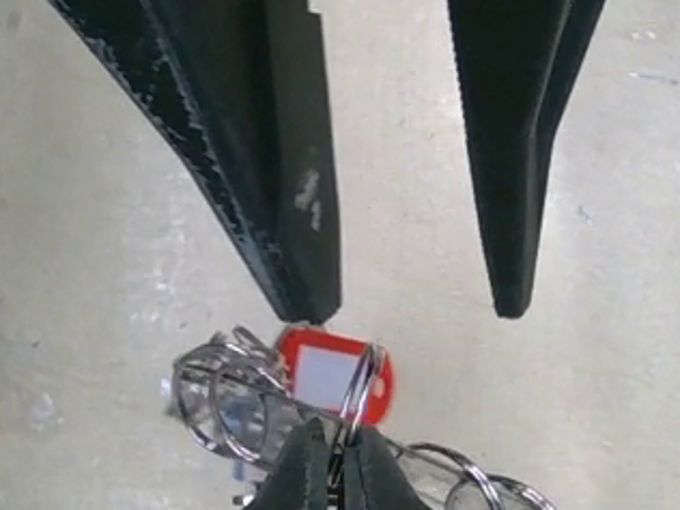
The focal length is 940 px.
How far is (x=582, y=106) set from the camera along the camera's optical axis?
1.075 feet

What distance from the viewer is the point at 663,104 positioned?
32.3 centimetres

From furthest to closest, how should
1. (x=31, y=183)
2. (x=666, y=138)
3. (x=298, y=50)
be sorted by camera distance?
(x=31, y=183) > (x=666, y=138) > (x=298, y=50)

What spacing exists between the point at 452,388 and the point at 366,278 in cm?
4.7

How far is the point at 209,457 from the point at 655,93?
0.648 feet

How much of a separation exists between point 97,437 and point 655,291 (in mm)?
193

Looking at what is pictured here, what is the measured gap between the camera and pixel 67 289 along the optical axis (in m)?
0.336

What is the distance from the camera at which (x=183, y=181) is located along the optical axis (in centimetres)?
34.2

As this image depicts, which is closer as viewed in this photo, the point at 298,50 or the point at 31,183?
the point at 298,50

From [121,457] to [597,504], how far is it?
156 mm

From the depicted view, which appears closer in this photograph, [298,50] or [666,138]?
[298,50]

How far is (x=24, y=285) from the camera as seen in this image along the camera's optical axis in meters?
0.339

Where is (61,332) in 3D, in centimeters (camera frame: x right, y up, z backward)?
(-9.9, -2.7, -33.2)

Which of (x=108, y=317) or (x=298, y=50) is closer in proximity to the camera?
(x=298, y=50)

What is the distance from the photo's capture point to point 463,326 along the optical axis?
1.022 ft

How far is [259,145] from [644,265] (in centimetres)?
20.6

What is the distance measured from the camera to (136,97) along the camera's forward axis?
0.412 feet

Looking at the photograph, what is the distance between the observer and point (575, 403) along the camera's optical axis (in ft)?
0.982

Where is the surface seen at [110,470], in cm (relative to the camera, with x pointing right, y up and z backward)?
(-7.7, -7.2, -31.5)

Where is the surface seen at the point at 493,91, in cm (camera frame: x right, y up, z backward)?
(1.9, 2.0, -11.3)

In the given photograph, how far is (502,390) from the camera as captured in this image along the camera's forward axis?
304 mm

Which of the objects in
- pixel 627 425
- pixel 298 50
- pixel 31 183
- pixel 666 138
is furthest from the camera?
pixel 31 183

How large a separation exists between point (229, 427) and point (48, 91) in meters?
0.151
